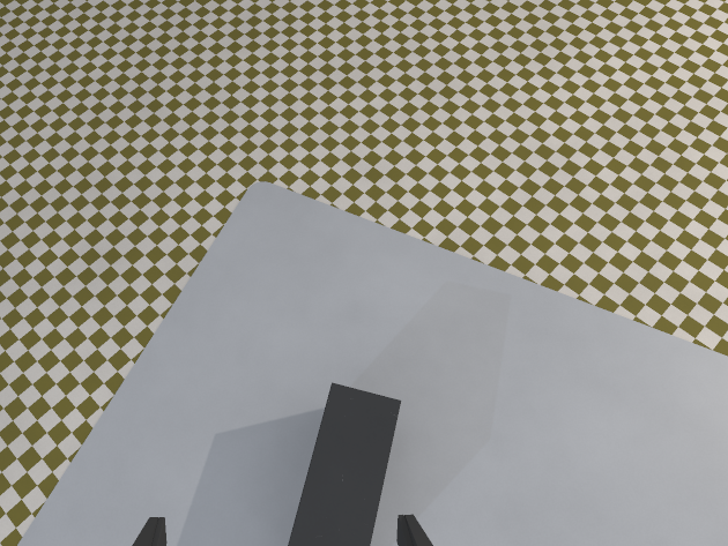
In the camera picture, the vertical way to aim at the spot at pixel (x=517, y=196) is up.
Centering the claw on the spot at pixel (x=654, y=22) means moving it 25.5cm right and 14.0cm up.
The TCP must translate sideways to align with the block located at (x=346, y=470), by 2.8cm right.
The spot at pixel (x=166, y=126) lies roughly 31.4cm from the fingertips.
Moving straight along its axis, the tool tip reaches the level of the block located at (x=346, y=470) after 9.9cm.
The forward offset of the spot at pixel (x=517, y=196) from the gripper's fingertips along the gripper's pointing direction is 23.6cm.
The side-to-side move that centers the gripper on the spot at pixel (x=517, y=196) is 13.9cm right.
